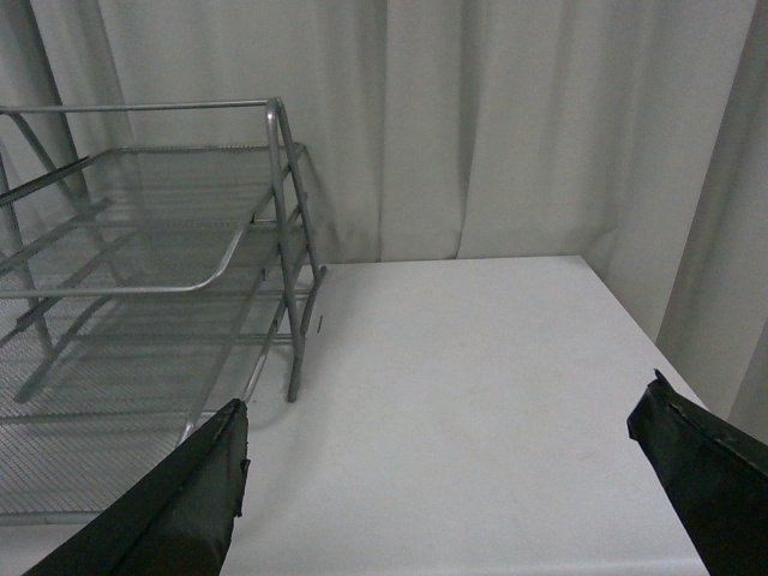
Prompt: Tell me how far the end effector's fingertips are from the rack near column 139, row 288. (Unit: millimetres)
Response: 318

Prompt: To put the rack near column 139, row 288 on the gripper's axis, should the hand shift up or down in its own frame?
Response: down

